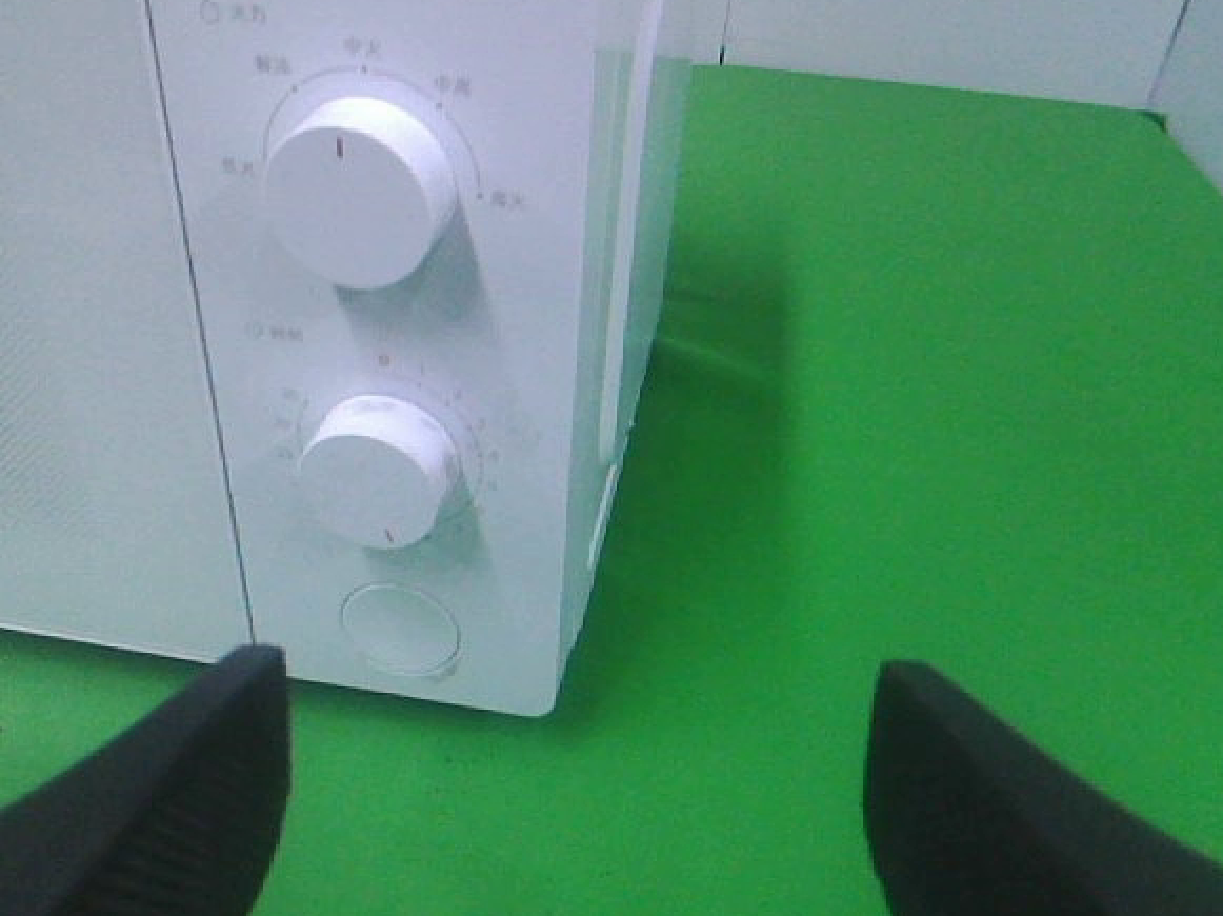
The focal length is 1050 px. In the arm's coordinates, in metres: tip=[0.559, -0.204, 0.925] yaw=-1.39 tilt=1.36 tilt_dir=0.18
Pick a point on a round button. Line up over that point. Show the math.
Round button: at (403, 628)
Going straight down, the gripper lands: below the picture
Gap right in the picture ≈ -0.048 m
Gap up in the picture ≈ 0.141 m
Picture right, in the arm's axes = (cos(yaw), sin(yaw)) = (cos(-1.39), sin(-1.39)) = (0.180, -0.984)
Picture up, in the arm's axes = (-sin(yaw), cos(yaw)) = (0.984, 0.180)
Move = gap right · picture right + gap up · picture up = -0.048 · (0.180, -0.984) + 0.141 · (0.984, 0.180) = (0.130, 0.073) m
Target = tip + move = (0.559, -0.204) + (0.130, 0.073) = (0.689, -0.131) m
Length of the move = √(0.130² + 0.073²) = 0.149 m
Lined up before moving (within 0.02 m)? 0.149 ≥ 0.02, so no
